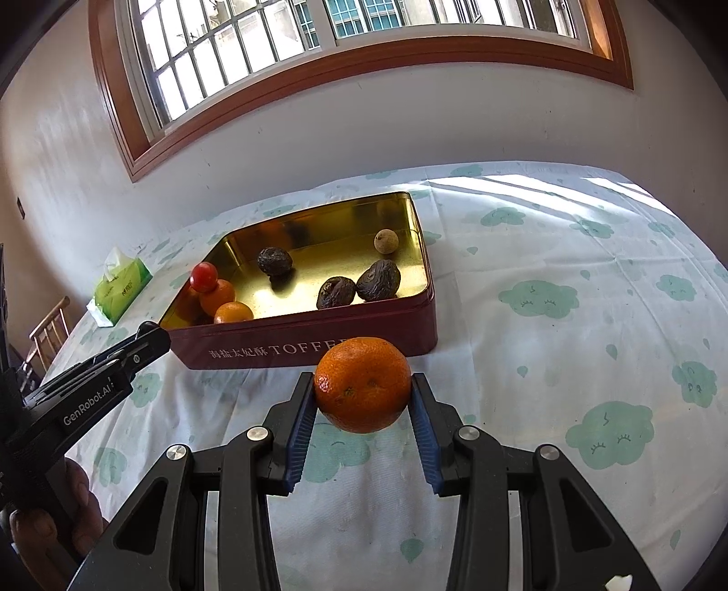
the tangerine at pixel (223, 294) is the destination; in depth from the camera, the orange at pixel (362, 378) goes farther
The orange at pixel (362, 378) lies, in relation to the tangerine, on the right side of it in the image.
